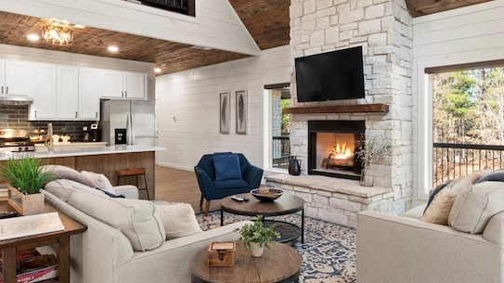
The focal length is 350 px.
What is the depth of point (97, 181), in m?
3.203
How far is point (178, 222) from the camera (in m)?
2.123
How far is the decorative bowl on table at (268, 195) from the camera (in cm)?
369.9
